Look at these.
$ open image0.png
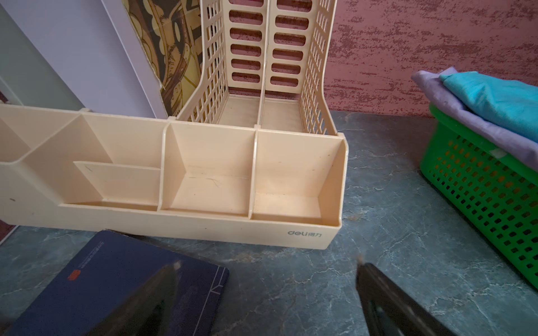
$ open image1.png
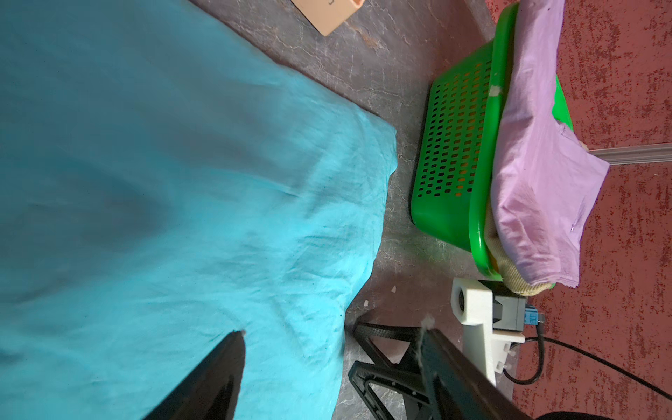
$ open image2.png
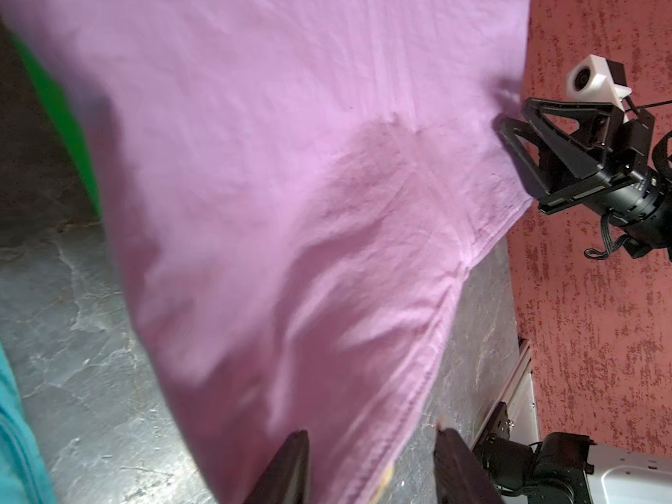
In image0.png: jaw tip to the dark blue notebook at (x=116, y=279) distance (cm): 13.9
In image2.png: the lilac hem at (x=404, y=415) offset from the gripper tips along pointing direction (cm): 1.4
